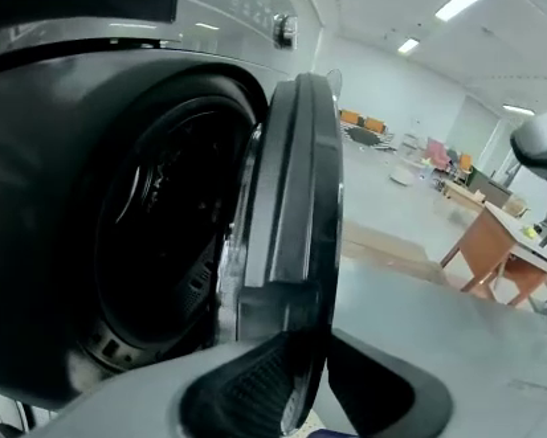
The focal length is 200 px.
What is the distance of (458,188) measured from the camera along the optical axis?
7.309ft

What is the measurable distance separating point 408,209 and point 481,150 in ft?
17.513

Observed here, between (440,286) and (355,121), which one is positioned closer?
(440,286)

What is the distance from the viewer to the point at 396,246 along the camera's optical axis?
4.485ft

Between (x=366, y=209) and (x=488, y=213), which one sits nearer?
(x=488, y=213)

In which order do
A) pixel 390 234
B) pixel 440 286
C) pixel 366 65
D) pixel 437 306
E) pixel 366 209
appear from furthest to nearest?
pixel 366 65
pixel 366 209
pixel 390 234
pixel 440 286
pixel 437 306

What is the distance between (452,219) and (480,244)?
2103 millimetres

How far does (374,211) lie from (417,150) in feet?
14.592

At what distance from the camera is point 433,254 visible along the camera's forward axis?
156.5 centimetres

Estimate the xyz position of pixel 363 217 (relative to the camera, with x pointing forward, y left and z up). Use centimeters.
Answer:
(188.8, -90.6, 2.3)

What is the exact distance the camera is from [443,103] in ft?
13.135

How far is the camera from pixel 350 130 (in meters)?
4.870

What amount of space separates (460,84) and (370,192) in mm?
5184

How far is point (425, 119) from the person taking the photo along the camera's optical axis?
4.401m

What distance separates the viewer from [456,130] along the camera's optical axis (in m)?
4.185

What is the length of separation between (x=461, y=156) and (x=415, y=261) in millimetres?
5626

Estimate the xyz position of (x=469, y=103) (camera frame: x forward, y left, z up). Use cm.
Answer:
(364.4, -530.8, 344.3)

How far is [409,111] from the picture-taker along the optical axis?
4.466 m

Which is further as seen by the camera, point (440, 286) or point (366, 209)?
point (366, 209)

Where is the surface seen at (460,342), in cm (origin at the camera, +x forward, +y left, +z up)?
(59.1, -86.5, -57.5)

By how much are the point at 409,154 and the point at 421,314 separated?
5.815 meters

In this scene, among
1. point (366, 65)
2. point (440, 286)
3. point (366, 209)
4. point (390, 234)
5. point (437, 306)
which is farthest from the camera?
point (366, 65)

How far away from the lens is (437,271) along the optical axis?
113.0 cm
